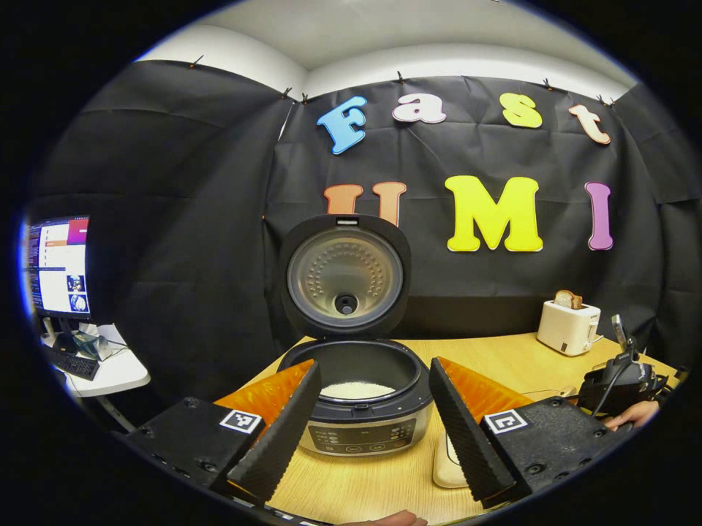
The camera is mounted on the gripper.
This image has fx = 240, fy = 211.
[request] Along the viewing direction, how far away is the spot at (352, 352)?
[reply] About 14.0 inches from the camera.
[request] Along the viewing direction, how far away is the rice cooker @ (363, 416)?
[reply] About 6.9 inches from the camera.
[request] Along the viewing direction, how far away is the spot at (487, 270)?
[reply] About 24.6 inches from the camera.
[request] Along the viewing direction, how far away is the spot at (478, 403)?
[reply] About 3.0 inches from the camera.
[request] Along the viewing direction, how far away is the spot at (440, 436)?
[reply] About 9.4 inches from the camera.
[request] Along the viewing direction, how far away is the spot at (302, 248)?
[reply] About 13.6 inches from the camera.
